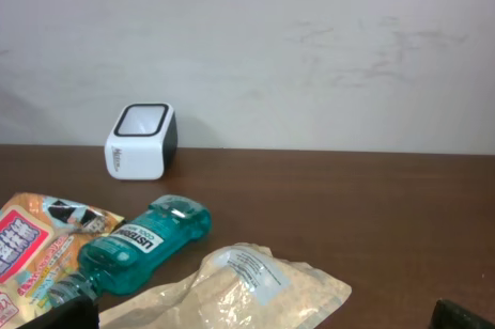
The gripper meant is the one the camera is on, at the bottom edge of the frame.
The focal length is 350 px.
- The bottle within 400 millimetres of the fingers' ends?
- Yes.
